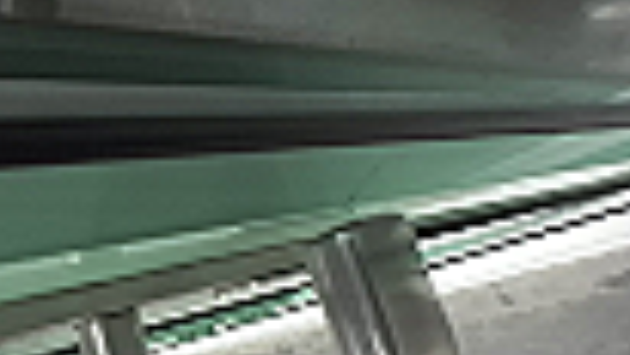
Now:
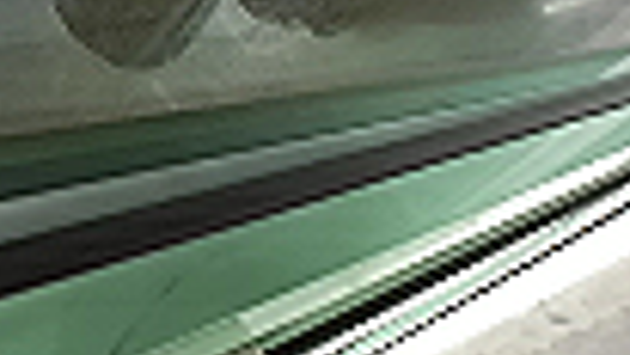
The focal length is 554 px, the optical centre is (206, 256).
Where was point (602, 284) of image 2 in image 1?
[552, 277]
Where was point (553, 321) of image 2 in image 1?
[500, 299]
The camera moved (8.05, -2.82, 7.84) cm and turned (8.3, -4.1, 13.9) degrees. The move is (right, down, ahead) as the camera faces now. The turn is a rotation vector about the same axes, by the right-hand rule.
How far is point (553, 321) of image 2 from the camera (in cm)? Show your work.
In image 1: (500, 299)
Lens distortion: small
Corrected for the turn = (500, 299) rotated by (-8.3, 4.1, -13.9) degrees = (569, 302)
Parallax in y = 302 - 321 = -19 px
Pixels from centre = 302 - 256 = 46 px
Depth = (focal length · move down - pixels from centre · move ahead) / parallax = (554 · (-2.82) - 46 · 7.84) / (-19) = (-1562.28 - 360.64) / (-19) = -1922.92 / (-19) = 101.2 cm
